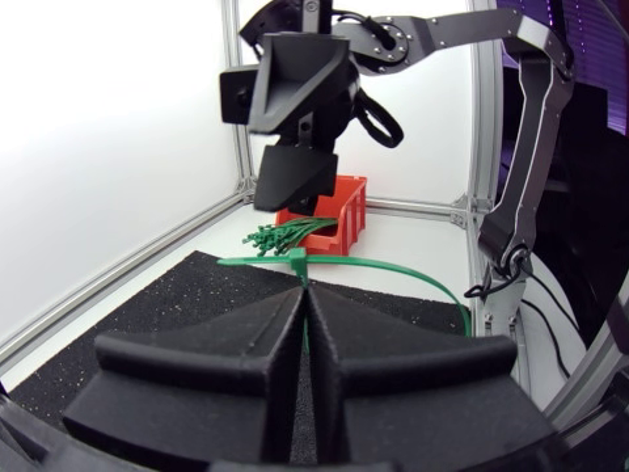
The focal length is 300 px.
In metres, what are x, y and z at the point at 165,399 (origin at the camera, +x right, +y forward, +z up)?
(-0.021, 0.034, -0.024)

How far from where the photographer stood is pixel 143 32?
0.506 metres

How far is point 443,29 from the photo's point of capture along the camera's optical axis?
0.719ft

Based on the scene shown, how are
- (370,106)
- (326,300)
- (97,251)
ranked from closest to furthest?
1. (326,300)
2. (370,106)
3. (97,251)

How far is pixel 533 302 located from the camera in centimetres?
41.0

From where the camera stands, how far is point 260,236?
0.541 m

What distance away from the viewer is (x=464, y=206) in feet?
2.366

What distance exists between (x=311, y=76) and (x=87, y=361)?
0.505 metres

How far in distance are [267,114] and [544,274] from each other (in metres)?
0.627

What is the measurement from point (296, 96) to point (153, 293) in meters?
0.522

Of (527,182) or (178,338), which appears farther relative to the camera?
(527,182)

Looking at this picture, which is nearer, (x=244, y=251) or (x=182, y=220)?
(x=244, y=251)

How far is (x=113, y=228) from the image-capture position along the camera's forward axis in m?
0.570

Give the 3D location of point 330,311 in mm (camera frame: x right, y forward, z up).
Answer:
(4, 76, -20)

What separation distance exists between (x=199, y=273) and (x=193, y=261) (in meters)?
0.058

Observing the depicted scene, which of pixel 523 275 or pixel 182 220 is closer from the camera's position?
pixel 523 275

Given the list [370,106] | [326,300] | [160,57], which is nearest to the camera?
[326,300]

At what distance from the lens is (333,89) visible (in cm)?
14.5

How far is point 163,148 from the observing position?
0.668m

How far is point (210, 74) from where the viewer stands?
0.754m

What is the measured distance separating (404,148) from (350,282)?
0.412 m

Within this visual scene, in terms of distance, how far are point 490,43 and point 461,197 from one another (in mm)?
410

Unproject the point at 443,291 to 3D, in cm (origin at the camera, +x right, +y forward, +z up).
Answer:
(23.1, 49.3, -10.2)
